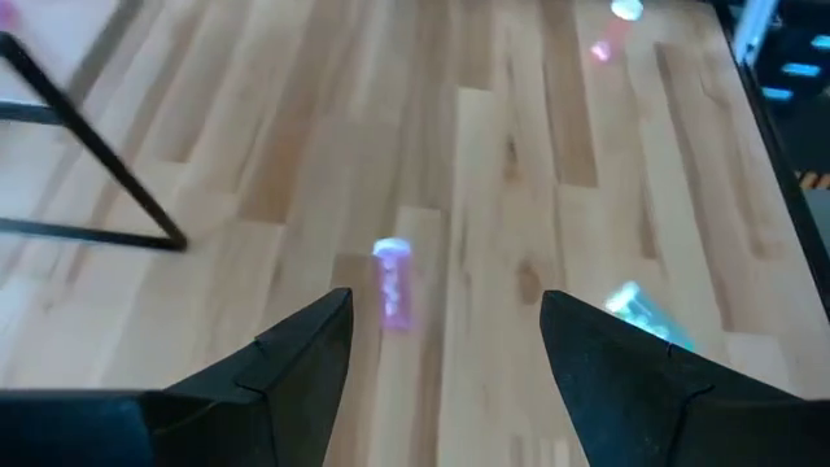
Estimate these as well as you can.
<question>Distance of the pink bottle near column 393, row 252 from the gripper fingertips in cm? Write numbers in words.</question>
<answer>Twenty-one centimetres</answer>
